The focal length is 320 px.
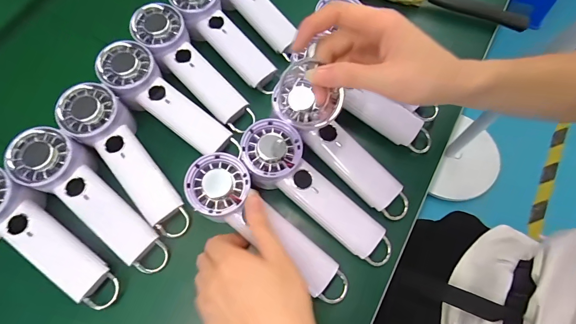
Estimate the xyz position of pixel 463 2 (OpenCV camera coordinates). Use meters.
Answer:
(0.249, -0.227, 0.460)

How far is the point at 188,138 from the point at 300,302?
8.83 inches

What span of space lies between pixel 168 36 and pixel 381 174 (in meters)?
0.301

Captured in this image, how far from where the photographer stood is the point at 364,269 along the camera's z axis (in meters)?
0.357

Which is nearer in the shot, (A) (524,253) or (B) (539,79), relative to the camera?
(B) (539,79)

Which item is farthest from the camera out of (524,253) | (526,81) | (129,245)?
(524,253)

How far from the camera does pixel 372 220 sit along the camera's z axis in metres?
0.336

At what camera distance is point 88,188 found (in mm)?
345

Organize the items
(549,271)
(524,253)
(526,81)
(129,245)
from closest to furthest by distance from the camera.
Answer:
(526,81)
(129,245)
(549,271)
(524,253)

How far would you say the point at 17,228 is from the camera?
1.061 feet

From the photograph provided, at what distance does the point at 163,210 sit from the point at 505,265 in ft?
1.392

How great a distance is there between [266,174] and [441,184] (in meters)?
1.058

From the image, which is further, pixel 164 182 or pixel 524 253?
pixel 524 253

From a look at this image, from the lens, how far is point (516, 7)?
4.897ft

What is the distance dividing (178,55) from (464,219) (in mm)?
452

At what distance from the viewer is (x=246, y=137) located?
0.331 m

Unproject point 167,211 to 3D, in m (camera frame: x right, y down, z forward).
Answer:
(-0.130, 0.053, 0.350)

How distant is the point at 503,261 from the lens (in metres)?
0.418

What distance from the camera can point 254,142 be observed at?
0.339 metres

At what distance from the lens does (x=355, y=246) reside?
33.0cm

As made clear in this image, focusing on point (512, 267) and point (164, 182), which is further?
point (512, 267)

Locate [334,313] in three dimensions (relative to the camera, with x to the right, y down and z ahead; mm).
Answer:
(49, 160, 341)

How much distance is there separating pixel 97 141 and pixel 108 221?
90 mm
